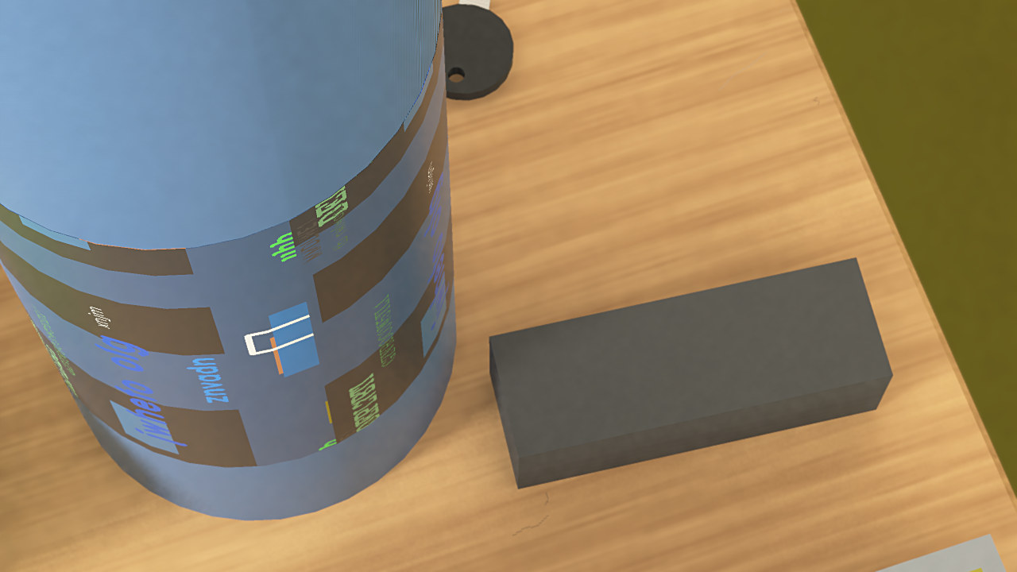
Input: Give me the range from the camera to the key near [475, 49].
A) 97 cm B) 53 cm
Output: B
Input: Camera-to-point [113, 331] range?
A) 24 cm B) 9 cm C) 39 cm D) 14 cm
Output: C
Input: Find the depth of the block near [688, 372].
A) 48 cm B) 83 cm
Output: A
Input: please estimate depth for point [408, 326]
A) 93 cm B) 44 cm
Output: B
Input: What's nearer the camera in this picture, point [202, 492] or point [38, 243]?
A) point [38, 243] B) point [202, 492]
Output: A
Input: How far into the scene is point [459, 481], counting from the camera?
A) 27 cm B) 92 cm C) 50 cm D) 171 cm
Output: C
Input: Please report the distance between the lens and point [371, 416].
A) 46 cm B) 27 cm
Output: A
Input: Estimate, in the real 3D scene, the distance from the block near [688, 372] to the key near [475, 49].
A) 10 cm B) 17 cm C) 28 cm
Output: A
